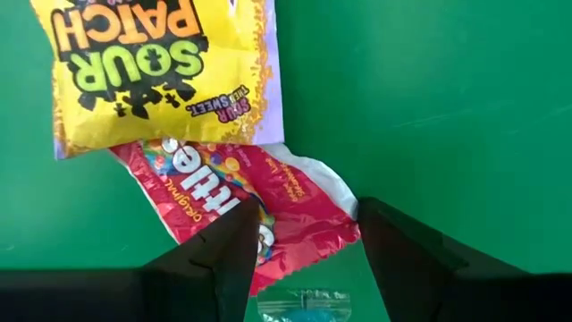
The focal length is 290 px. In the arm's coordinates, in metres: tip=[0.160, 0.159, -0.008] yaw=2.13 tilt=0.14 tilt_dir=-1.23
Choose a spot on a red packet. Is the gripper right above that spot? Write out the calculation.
Red packet: pixel (233, 191)
Spot straight below the gripper: (314, 208)
Gap right in the image ≈ -0.028 m
Gap up in the image ≈ 0.010 m
Image right, in the arm's axes = (cos(yaw), sin(yaw)) = (cos(2.13), sin(2.13)) = (-0.531, 0.848)
Image up, in the arm's axes = (-sin(yaw), cos(yaw)) = (-0.848, -0.531)
Move = gap right × image right + gap up × image up = -0.028 × (-0.531, 0.848) + 0.010 × (-0.848, -0.531) = (0.006, -0.029) m
New position = tip + move = (0.160, 0.159) + (0.006, -0.029) = (0.166, 0.130) m
Distance to move = √(0.006² + (-0.029)²) = 0.030 m
Lined up (within 0.02 m)? 0.030 ≥ 0.02, so no
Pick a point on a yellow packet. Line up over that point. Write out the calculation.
Yellow packet: pixel (162, 63)
Spot straight below the gripper: (314, 208)
Gap right in the image ≈ -0.042 m
Gap up in the image ≈ 0.052 m
Image right, in the arm's axes = (cos(yaw), sin(yaw)) = (cos(2.13), sin(2.13)) = (-0.531, 0.848)
Image up, in the arm's axes = (-sin(yaw), cos(yaw)) = (-0.848, -0.531)
Move = gap right × image right + gap up × image up = -0.042 × (-0.531, 0.848) + 0.052 × (-0.848, -0.531) = (-0.022, -0.063) m
New position = tip + move = (0.160, 0.159) + (-0.022, -0.063) = (0.138, 0.096) m
Distance to move = √((-0.022)² + (-0.063)²) = 0.067 m
Lined up already (within 0.02 m)? 0.067 ≥ 0.02, so no
